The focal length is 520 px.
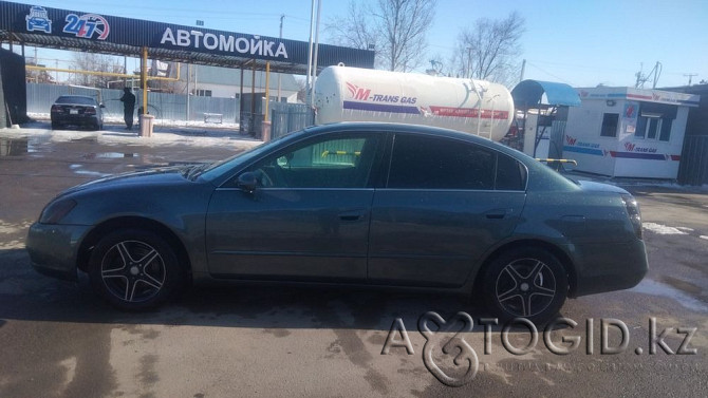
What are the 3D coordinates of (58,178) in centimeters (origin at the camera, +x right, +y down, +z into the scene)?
(-591, -40, 1044)

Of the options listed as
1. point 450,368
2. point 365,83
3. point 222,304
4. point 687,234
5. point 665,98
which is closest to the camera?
point 450,368

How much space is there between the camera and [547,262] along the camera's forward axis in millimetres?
4262

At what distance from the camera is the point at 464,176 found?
430 centimetres

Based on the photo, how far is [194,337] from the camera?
3.88m

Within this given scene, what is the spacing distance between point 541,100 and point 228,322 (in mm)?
14128

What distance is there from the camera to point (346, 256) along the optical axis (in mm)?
4145

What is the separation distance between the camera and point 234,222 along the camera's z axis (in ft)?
13.4

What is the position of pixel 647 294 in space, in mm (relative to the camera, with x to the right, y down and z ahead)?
(3107, 1008, 5523)

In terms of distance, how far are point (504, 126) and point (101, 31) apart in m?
15.3

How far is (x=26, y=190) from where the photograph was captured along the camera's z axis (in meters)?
9.05

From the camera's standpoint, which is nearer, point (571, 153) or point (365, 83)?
point (365, 83)

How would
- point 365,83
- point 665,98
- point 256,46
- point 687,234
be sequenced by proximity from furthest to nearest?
point 256,46
point 665,98
point 365,83
point 687,234

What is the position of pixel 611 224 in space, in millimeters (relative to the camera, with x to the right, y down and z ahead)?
(2105, 208, 4266)

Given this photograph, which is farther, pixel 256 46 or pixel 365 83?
pixel 256 46

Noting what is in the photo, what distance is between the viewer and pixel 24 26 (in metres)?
19.0

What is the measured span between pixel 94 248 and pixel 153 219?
553 mm

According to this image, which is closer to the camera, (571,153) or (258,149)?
(258,149)

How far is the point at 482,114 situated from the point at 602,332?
36.3ft

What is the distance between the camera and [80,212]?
409cm

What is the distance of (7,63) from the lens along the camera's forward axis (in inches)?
818

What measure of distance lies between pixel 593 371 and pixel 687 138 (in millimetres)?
17616

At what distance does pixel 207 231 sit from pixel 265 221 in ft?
1.51
